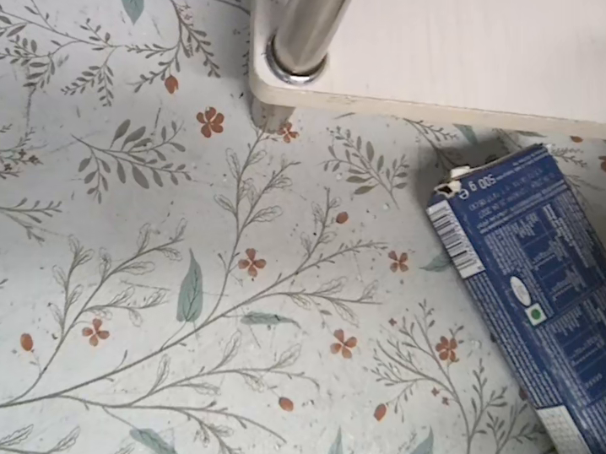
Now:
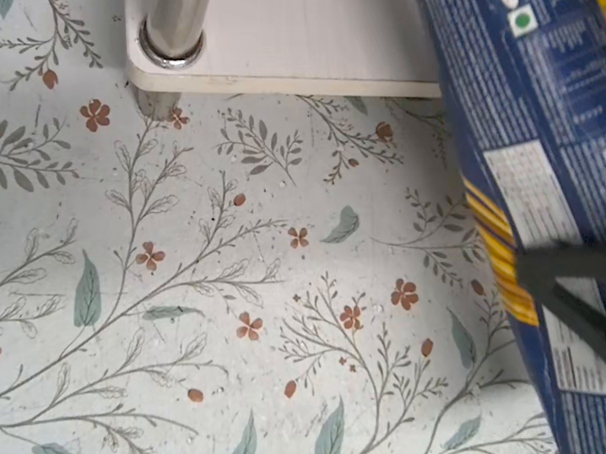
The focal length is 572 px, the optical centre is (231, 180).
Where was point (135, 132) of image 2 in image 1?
[246, 142]
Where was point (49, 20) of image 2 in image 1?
[174, 29]
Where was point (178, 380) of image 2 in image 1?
[270, 386]
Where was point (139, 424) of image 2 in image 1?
[230, 424]
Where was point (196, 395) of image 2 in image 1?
[286, 404]
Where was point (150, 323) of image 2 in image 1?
[248, 327]
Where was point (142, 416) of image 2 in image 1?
[233, 416]
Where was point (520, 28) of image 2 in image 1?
moved
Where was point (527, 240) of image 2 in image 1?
moved
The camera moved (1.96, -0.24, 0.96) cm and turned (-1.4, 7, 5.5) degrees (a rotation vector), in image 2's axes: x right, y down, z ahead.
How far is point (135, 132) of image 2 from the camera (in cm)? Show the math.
In image 1: (246, 142)
Lens distortion: small
Corrected for the turn = (246, 142) rotated by (1.4, -7, -5.5) degrees = (172, 130)
Shift in x = 172 − 135 = 37 px
Pixels from centre = 172 − 231 = -59 px
Depth = (focal length × move right − pixels from centre × move ahead) / shift = (572 × 1.96 − (-59) × 0.96) / 37 = (1121.12 − (-56.64)) / 37 = 1177.76 / 37 = 31.8 cm
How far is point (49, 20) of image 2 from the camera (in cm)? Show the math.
In image 1: (174, 29)
Lens distortion: small, but non-square pixels can throw off triangulation
Estimated depth ≈ 32.5 cm
